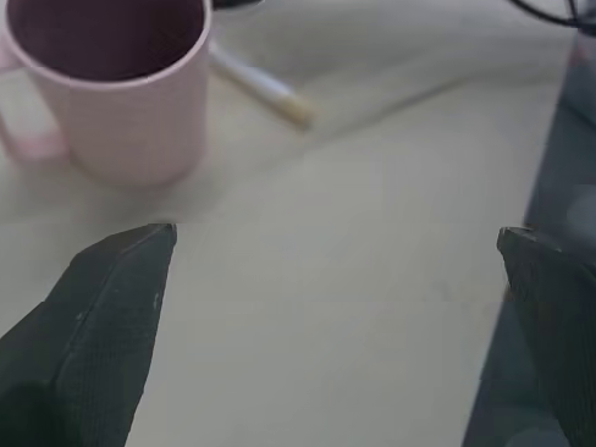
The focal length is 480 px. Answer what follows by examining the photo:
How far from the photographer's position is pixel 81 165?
26.0 cm

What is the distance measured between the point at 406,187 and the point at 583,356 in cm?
21.2

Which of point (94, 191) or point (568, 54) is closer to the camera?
point (94, 191)

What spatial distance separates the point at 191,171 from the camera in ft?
0.876

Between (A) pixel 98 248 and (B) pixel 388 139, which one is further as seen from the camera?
(B) pixel 388 139

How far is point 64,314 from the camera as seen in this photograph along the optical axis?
0.064 metres

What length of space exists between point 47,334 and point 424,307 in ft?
0.727

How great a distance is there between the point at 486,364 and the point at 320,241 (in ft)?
0.354

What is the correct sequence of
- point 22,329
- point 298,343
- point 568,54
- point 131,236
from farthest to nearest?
point 568,54, point 298,343, point 131,236, point 22,329

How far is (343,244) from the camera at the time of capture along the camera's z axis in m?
0.263

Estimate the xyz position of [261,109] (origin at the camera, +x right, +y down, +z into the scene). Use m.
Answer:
(-0.021, -0.068, 0.286)

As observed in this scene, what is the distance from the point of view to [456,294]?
0.859ft

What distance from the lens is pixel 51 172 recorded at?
25.7cm

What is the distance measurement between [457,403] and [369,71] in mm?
202

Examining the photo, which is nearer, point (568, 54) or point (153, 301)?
point (153, 301)

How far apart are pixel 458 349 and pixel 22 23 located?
0.818 feet

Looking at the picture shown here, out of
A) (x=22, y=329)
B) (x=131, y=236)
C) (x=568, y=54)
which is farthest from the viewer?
(x=568, y=54)

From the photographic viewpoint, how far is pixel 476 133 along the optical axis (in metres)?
0.299

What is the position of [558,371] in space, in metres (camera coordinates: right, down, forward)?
(0.043, 0.024, 0.079)

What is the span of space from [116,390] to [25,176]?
0.223 m

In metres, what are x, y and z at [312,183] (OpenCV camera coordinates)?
(0.008, -0.023, 0.273)

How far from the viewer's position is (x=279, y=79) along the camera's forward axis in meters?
0.294

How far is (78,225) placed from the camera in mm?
249
